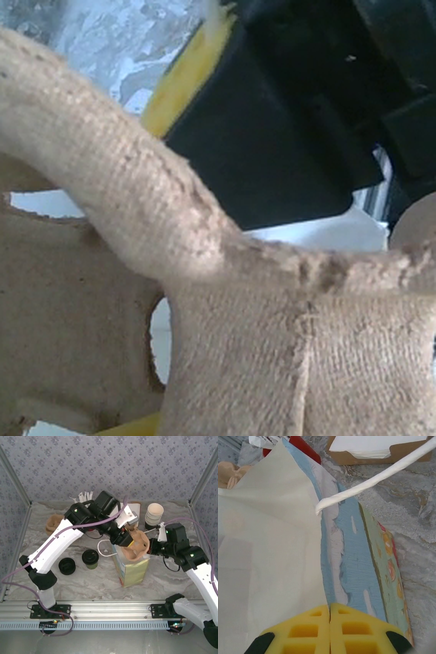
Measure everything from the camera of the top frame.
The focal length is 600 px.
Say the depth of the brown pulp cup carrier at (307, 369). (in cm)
Its depth is about 5.6 cm.

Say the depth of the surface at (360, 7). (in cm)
Its depth is about 12.3 cm.

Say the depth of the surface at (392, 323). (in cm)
Its depth is about 5.7 cm.

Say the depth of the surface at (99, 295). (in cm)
Its depth is about 9.0 cm.

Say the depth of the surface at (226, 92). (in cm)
Its depth is about 14.8 cm.

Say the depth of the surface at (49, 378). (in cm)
Its depth is about 9.9 cm.

